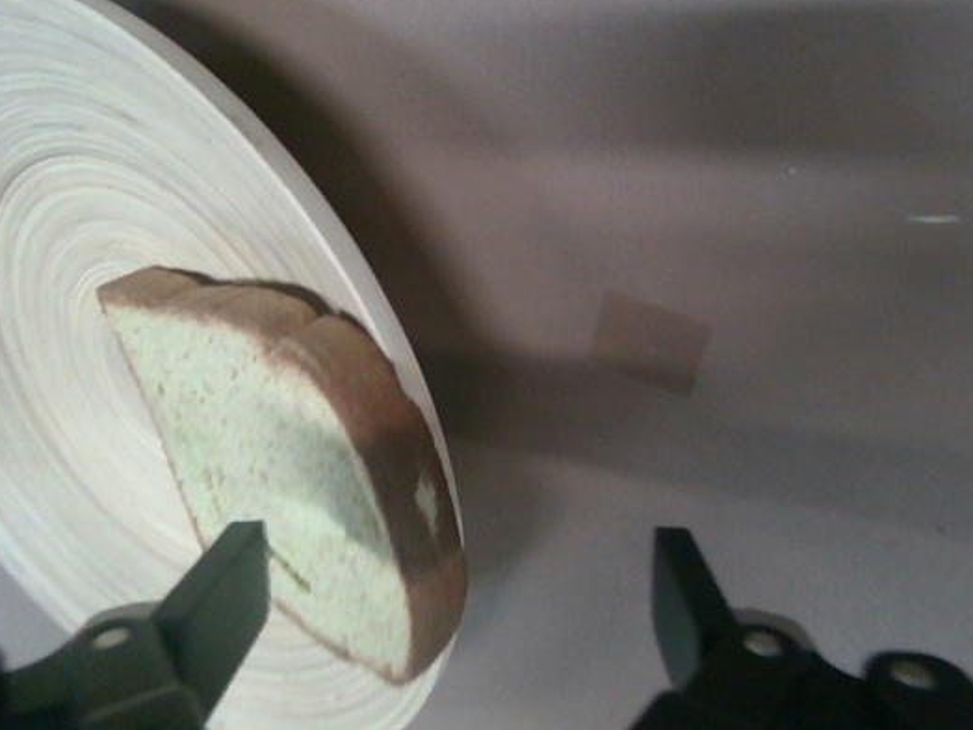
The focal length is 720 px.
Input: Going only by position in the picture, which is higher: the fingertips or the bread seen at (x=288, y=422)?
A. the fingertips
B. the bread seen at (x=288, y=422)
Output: B.
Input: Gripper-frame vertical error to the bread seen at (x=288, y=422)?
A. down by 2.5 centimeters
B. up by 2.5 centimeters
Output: B.
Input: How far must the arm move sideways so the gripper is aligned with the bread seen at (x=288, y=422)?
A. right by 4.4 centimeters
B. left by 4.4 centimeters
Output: B.
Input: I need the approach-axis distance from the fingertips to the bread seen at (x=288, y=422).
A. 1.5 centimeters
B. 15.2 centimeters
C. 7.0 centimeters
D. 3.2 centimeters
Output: A.
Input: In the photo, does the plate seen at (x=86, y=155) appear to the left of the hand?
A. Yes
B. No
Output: A.
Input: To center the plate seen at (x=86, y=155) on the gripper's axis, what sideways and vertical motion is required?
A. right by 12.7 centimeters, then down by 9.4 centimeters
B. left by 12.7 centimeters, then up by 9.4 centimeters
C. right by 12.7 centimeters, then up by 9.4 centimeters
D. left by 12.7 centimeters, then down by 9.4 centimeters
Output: B.
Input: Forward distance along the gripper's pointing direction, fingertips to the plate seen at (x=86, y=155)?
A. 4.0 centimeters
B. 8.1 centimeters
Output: B.
